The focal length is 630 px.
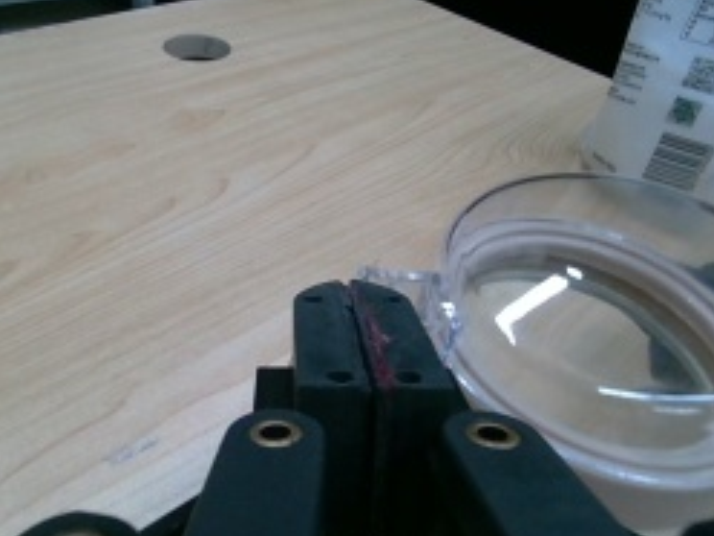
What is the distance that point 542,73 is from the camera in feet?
1.674

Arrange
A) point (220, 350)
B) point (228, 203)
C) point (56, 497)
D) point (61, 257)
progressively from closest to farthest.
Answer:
point (56, 497)
point (220, 350)
point (61, 257)
point (228, 203)

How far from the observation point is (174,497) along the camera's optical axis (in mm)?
191

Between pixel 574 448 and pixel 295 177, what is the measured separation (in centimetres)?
25.1

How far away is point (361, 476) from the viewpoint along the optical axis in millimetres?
81

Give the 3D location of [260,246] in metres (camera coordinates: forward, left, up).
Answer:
(0.293, 0.046, 0.010)

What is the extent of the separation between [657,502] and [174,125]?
0.320m

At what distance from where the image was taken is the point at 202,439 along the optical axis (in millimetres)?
209

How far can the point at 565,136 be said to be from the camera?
433 mm

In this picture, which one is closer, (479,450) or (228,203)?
(479,450)

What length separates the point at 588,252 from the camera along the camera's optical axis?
170 millimetres

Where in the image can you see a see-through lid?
(631,301)

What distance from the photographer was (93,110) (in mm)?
361

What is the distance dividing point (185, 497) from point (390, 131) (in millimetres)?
273

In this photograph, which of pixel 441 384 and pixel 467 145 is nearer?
pixel 441 384

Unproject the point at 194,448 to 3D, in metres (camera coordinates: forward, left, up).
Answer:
(0.206, 0.056, -0.062)

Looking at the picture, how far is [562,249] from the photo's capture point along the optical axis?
17.0cm

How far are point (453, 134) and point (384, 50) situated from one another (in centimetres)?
12.8
